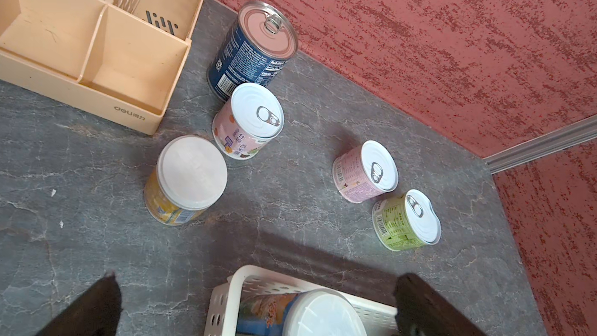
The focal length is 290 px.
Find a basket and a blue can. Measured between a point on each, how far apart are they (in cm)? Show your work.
Basket: at (253, 280), depth: about 23.8 cm
Blue can: at (258, 48), depth: about 33.3 cm
Offset across the image: about 20.5 cm
Depth offset = 33.3 - 23.8 = 9.5 cm
Total distance = sqrt(offset across the image^2 + depth offset^2) = sqrt(20.5^2 + 9.5^2) = 22.6 cm
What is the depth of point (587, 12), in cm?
47.1
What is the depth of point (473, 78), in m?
0.606
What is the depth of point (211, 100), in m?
0.405
